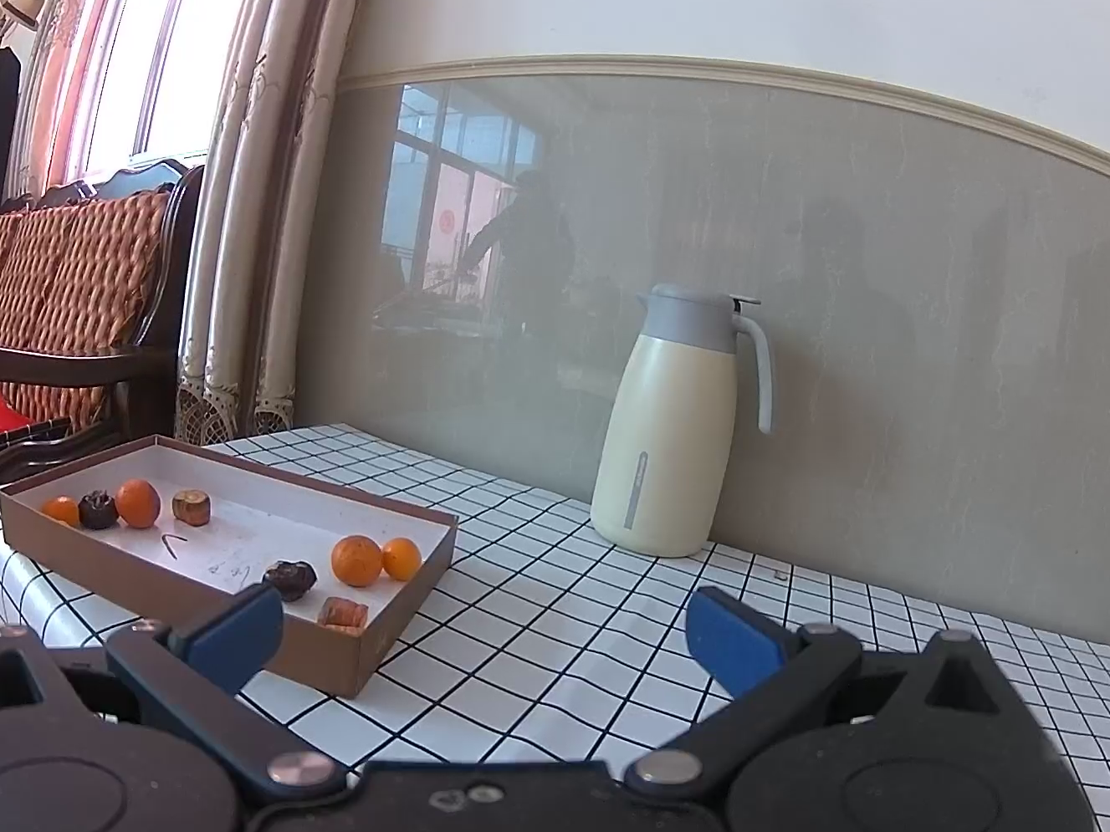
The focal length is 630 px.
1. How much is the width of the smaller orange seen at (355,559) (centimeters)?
Roughly 3.9 centimeters
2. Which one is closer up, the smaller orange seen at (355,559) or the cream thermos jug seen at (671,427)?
The smaller orange
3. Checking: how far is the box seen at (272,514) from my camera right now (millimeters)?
Roughly 560 millimeters
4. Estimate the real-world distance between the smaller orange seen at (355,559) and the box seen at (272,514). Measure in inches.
Roughly 5.8 inches
